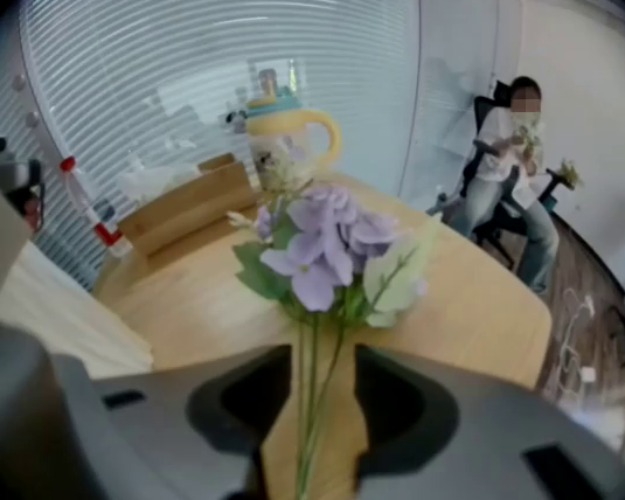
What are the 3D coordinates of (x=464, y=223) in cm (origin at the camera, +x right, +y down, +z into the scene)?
(75.2, -14.2, 70.6)

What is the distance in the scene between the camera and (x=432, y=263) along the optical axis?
0.19 m

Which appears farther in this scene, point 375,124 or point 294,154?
point 375,124

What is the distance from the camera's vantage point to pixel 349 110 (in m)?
0.47

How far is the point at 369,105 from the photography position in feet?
1.58

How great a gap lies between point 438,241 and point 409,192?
0.86 metres

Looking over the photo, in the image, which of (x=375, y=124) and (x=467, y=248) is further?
(x=375, y=124)

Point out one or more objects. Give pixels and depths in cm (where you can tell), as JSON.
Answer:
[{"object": "seated person", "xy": [512, 166]}, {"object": "flowers", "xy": [331, 242]}, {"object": "yellow jug", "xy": [285, 131], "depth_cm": 26.5}]

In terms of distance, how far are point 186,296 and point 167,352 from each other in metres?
0.07

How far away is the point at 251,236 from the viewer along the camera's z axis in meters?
0.26

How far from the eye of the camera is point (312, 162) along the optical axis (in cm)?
33.0

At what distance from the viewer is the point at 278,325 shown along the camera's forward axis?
16.7cm

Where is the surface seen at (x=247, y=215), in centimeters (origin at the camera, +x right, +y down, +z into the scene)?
(-11.5, -6.1, 29.9)

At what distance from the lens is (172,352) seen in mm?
148

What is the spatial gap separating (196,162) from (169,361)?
410 mm

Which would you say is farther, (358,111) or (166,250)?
(358,111)

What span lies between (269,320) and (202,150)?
41.4cm

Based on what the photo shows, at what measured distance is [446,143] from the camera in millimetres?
821
